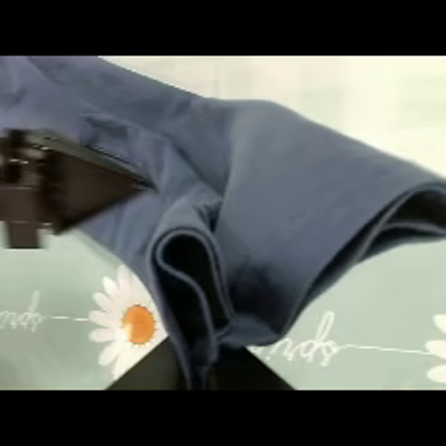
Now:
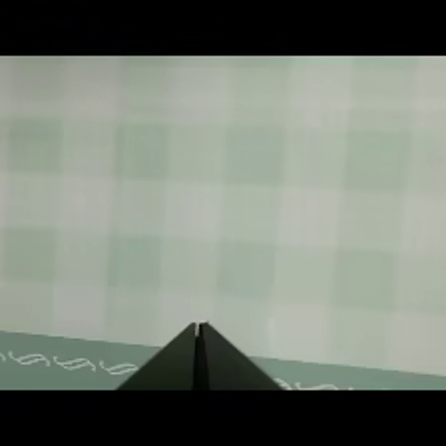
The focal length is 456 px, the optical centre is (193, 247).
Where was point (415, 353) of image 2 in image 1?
out of view
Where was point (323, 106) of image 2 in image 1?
out of view
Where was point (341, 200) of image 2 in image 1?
out of view
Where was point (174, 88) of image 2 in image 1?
out of view
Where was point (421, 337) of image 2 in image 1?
out of view
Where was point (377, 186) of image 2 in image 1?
out of view
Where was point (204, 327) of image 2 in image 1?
on the gripper
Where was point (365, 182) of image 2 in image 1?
out of view
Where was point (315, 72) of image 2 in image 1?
out of view
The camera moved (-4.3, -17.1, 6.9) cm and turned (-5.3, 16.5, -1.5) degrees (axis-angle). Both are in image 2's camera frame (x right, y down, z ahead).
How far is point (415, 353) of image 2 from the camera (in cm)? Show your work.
In image 1: out of view, so can't triangulate
Estimated depth ≈ 30.7 cm
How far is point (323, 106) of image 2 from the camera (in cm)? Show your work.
In image 1: out of view, so can't triangulate
Estimated depth ≈ 30.4 cm
